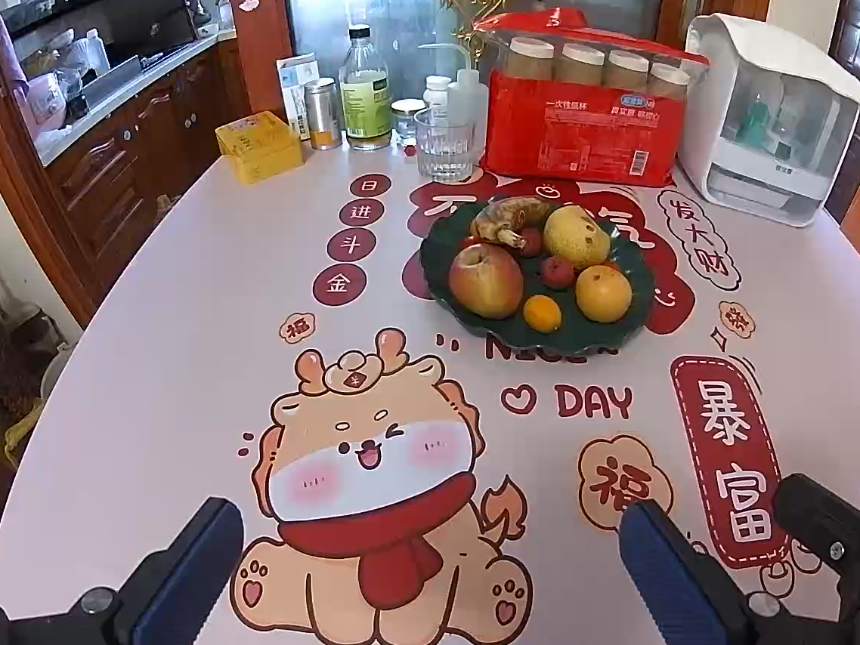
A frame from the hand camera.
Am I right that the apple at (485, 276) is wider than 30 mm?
Yes
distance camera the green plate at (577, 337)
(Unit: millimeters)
It's about 406 mm away.
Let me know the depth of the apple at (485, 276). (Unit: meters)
Around 0.383 m.
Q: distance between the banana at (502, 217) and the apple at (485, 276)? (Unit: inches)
That's roughly 2.5 in.
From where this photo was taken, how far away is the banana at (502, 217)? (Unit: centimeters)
About 39.8 cm.
